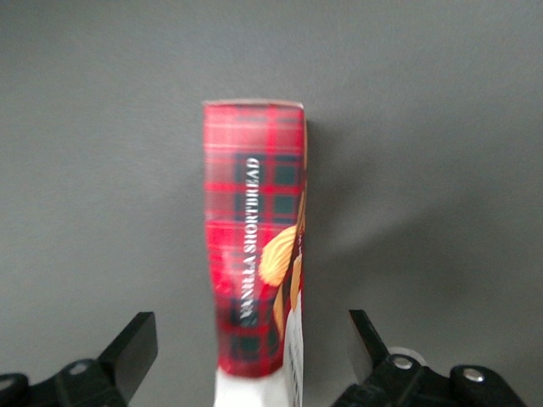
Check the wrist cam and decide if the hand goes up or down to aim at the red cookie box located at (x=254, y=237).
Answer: Up.
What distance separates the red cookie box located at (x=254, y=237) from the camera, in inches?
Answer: 5 inches.
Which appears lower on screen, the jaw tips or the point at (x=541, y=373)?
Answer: The point at (x=541, y=373).
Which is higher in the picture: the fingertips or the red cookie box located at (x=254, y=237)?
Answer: The red cookie box located at (x=254, y=237).
